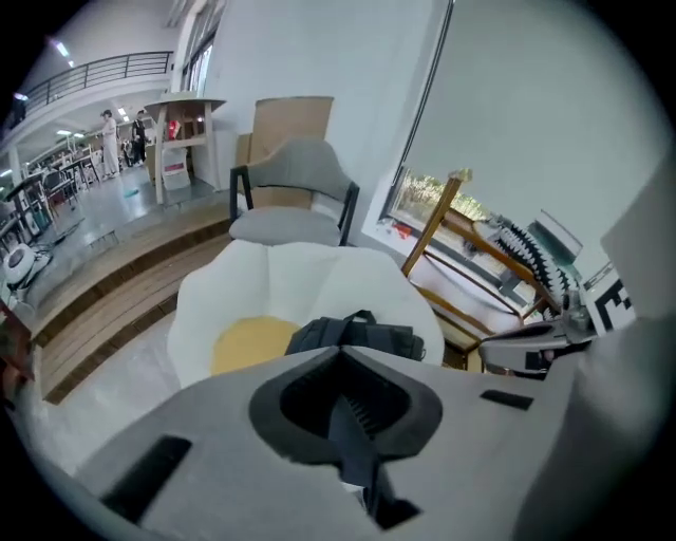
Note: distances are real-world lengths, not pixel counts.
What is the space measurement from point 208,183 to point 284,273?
159.1 cm

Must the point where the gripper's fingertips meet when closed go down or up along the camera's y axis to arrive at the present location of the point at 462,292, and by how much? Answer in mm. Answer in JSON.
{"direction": "down", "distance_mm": 42}

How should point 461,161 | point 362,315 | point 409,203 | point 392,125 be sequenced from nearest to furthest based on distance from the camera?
point 362,315, point 392,125, point 461,161, point 409,203

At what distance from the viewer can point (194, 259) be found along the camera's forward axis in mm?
760

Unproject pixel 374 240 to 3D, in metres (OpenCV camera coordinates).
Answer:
(0.187, -0.150, 0.802)

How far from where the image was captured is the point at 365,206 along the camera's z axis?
2.416ft

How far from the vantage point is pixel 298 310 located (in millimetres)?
537

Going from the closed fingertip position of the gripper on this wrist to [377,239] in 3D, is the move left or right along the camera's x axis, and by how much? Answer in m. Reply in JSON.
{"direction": "right", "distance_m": 0.193}

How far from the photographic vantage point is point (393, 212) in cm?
93.5

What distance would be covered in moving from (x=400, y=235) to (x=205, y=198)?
58.24 inches

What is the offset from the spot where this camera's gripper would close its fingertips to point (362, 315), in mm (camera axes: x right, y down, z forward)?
(59, 73, 313)

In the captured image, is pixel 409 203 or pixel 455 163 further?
pixel 409 203

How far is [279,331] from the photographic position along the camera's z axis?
502 millimetres

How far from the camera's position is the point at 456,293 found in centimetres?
56.0

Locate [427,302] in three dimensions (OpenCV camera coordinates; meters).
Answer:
(0.259, 0.097, 0.422)

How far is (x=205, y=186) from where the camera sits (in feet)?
3.808

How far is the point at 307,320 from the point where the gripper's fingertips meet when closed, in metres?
0.467

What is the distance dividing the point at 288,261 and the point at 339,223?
12.17 inches

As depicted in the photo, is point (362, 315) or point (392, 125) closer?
point (362, 315)

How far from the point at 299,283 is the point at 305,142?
70.0 centimetres

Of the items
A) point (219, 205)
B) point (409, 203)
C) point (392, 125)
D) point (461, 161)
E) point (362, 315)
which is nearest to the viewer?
point (362, 315)

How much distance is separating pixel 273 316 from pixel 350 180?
0.660 m

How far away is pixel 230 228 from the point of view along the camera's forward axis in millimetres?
504

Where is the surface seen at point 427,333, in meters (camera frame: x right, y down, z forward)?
(0.245, 0.176, 0.388)

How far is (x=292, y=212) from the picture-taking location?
0.697 m

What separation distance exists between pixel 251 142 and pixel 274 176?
22.47 inches

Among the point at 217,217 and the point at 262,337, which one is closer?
the point at 262,337
